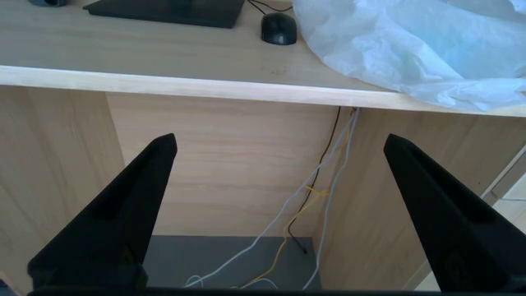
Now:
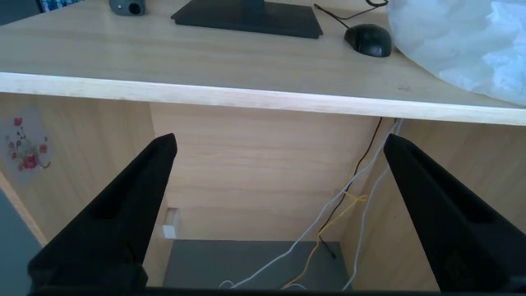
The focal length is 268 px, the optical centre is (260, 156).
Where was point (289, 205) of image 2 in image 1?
[257, 200]
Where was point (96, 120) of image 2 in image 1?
[33, 110]
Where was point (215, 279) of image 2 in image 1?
[183, 272]
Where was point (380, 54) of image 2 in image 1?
[283, 42]
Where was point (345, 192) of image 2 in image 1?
[309, 187]
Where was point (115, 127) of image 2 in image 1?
[59, 118]
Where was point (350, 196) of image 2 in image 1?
[314, 192]
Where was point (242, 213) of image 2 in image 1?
[211, 207]
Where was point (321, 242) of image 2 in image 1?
[291, 237]
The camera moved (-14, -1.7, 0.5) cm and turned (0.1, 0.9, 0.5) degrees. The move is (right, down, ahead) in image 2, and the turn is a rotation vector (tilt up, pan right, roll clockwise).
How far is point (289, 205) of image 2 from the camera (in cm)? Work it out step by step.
In image 1: (257, 200)
Lens distortion: small
Without the rotation = (257, 200) rotated by (-0.1, -0.9, -0.5) degrees = (253, 201)
Parallax in x = 253 - 289 = -36 px
Pixels from centre = 253 - 260 = -7 px
Depth = (focal length * move right - pixels from centre * move ahead) / parallax = (268 * (-14) - (-7) * 0.5) / (-36) = (-3752 - (-3.5)) / (-36) = -3748.5 / (-36) = 104.1 cm
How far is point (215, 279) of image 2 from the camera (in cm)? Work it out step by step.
In image 1: (183, 272)
Lens distortion: small
Without the rotation = (183, 272) rotated by (-0.1, -0.9, -0.5) degrees = (179, 274)
Parallax in x = 179 - 215 = -36 px
Pixels from centre = 179 - 260 = -81 px
Depth = (focal length * move right - pixels from centre * move ahead) / parallax = (268 * (-14) - (-81) * 0.5) / (-36) = (-3752 - (-40.5)) / (-36) = -3711.5 / (-36) = 103.1 cm
